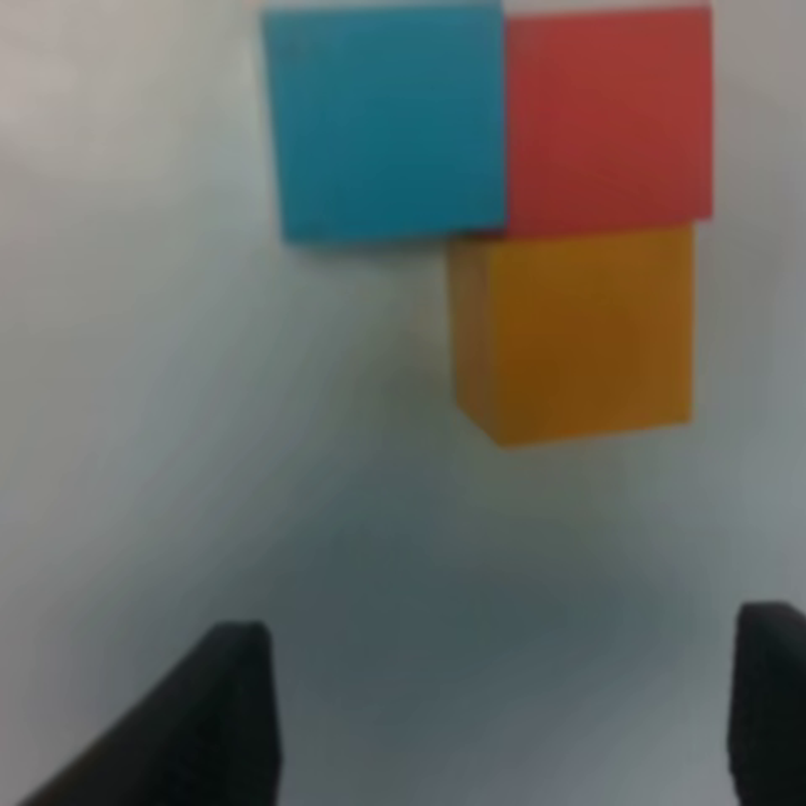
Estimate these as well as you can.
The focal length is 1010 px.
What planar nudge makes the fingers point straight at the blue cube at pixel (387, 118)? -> 1.5 centimetres left; 5.4 centimetres up
